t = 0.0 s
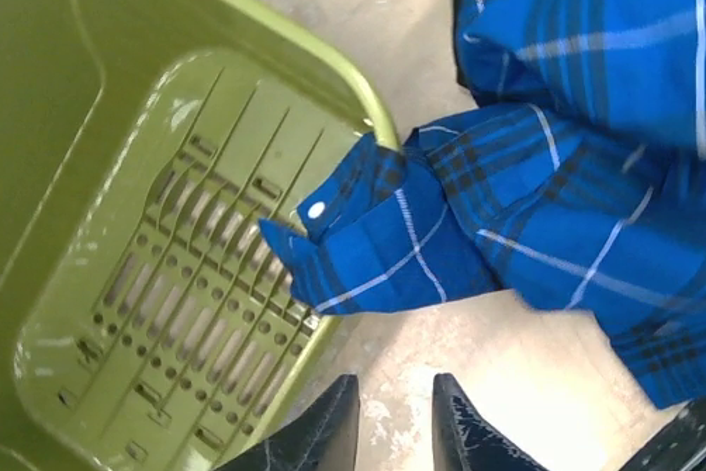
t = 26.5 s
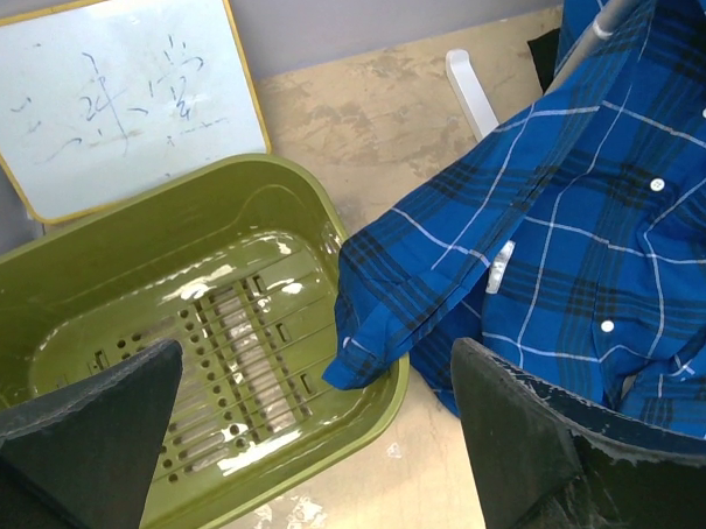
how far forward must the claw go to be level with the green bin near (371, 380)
4.5 in.
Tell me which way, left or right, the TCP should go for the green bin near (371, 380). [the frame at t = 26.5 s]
Right.
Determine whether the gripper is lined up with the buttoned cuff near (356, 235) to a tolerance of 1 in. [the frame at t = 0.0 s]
Nope.
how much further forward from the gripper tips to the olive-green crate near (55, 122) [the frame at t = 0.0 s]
10.5 in.
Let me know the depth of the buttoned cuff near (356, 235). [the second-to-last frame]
9.8 in.
